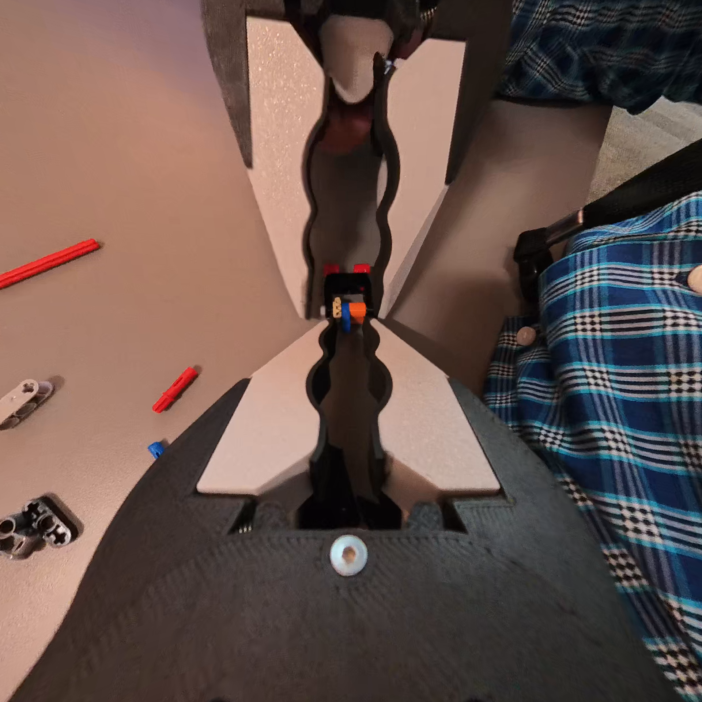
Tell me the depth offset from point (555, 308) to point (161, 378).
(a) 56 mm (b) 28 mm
b
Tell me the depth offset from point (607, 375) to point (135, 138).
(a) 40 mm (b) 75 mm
b
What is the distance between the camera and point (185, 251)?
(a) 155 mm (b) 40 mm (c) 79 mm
a
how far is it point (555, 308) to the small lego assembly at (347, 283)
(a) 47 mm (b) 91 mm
b
